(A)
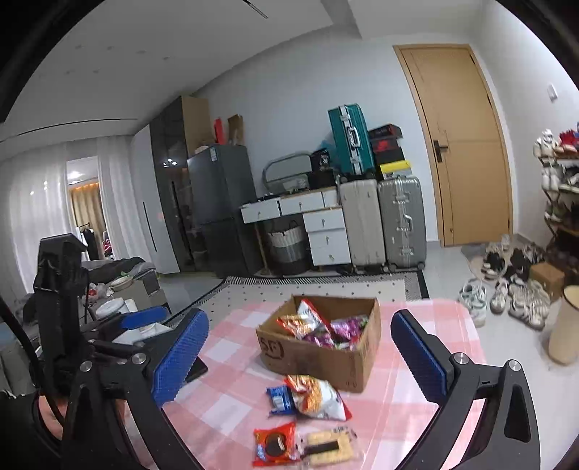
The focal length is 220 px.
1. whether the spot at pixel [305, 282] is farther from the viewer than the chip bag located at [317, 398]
yes
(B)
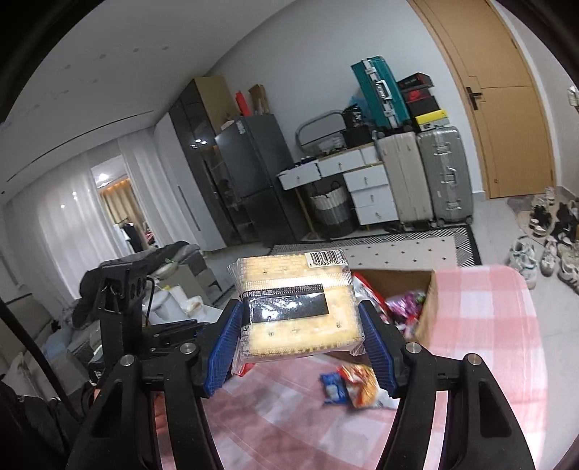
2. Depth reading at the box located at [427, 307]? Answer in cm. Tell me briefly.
About 25.6 cm.
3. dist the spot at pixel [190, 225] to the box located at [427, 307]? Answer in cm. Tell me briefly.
Around 347.6 cm, point to point.
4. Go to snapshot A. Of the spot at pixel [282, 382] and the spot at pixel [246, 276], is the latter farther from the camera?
yes
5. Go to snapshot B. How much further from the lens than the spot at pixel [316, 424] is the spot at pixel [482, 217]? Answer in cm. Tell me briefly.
Roughly 108.0 cm.
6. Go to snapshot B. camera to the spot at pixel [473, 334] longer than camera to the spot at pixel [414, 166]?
no
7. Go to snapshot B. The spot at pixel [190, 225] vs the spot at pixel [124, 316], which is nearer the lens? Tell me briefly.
Closer: the spot at pixel [124, 316]
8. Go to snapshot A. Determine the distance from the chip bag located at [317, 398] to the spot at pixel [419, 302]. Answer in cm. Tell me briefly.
About 38.3 cm.
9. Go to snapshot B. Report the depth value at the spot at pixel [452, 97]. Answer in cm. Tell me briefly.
127.1 cm or so.
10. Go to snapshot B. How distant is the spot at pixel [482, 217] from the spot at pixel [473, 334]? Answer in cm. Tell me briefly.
Looks like 164.1 cm.
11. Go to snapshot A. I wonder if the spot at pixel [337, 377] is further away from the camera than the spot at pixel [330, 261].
no
